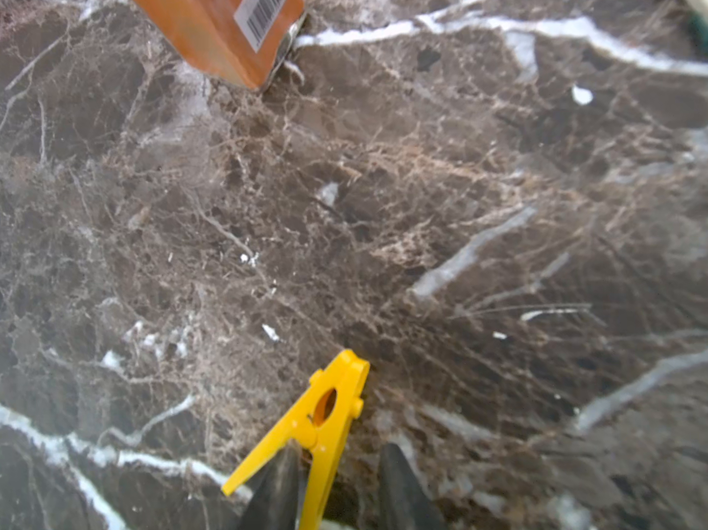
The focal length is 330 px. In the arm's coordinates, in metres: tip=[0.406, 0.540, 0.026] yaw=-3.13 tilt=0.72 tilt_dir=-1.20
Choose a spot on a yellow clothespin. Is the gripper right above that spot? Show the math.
Yellow clothespin: at (321, 423)
Going straight down, the gripper lands at: (337, 465)
Offset right in the picture ≈ -0.005 m
Offset up in the picture ≈ 0.011 m
Picture right, in the arm's axes = (cos(yaw), sin(yaw)) = (cos(-3.13), sin(-3.13)) = (-1.000, -0.012)
Picture up, in the arm's axes = (-sin(yaw), cos(yaw)) = (0.012, -1.000)
Move = offset right × picture right + offset up × picture up = -0.005 × (-1.000, -0.012) + 0.011 × (0.012, -1.000) = (0.005, -0.011) m
Goal = tip + move = (0.406, 0.540) + (0.005, -0.011) = (0.411, 0.529) m
Distance to move = √(0.005² + (-0.011)²) = 0.012 m
Lined up (within 0.02 m)? 0.012 < 0.02, so yes
